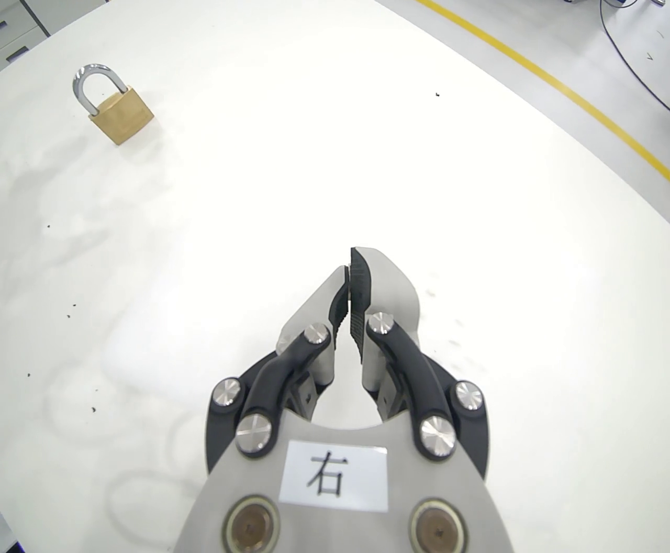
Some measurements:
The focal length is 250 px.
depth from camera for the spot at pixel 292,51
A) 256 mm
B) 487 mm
A
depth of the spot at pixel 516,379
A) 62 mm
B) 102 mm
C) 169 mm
C
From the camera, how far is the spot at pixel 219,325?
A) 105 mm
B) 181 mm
B
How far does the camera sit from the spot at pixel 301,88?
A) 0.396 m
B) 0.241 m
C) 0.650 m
B
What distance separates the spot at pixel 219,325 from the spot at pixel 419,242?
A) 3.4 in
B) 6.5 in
B
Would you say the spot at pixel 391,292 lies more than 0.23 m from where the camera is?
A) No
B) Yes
A
